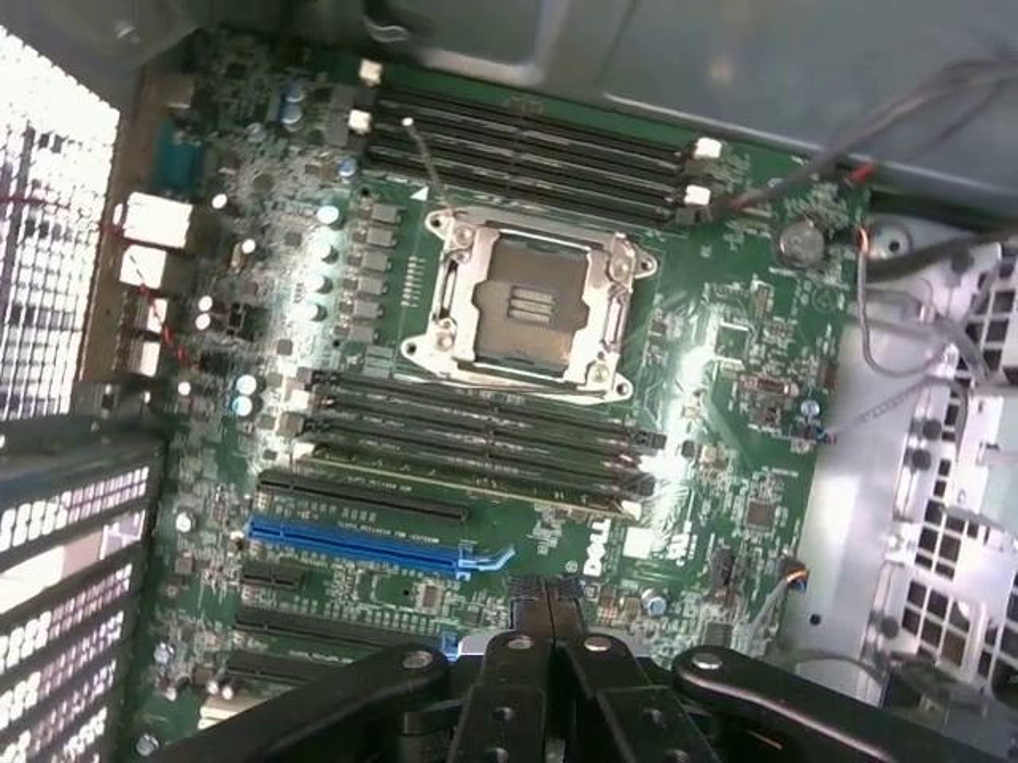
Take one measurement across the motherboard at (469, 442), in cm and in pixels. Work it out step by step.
Physical size ≈ 29.2 cm
Edge pixels: (161, 387), (806, 504)
Size in pixels = √((806 - 161)² + (504 - 387)²) = 656 px
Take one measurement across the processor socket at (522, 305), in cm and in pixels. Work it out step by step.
Physical size ≈ 8.3 cm
Edge pixels: (435, 289), (624, 325)
Size in pixels = √((624 - 435)² + (325 - 289)²) = 192 px
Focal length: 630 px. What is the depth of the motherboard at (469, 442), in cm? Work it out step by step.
Depth = focal length × physical size / size in pixels = 630 × 29.2 / 656 = 28.0 cm
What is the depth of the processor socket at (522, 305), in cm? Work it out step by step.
Depth = focal length × physical size / size in pixels = 630 × 8.3 / 192 = 27.2 cm
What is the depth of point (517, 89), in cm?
27.3
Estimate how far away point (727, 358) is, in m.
0.28
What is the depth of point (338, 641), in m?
0.27
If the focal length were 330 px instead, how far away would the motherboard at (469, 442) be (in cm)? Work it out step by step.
Depth = focal length × physical size / size in pixels = 330 × 29.2 / 656 = 14.7 cm
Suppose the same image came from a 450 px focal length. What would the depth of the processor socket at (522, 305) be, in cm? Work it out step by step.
Depth = focal length × physical size / size in pixels = 450 × 8.3 / 192 = 19.5 cm
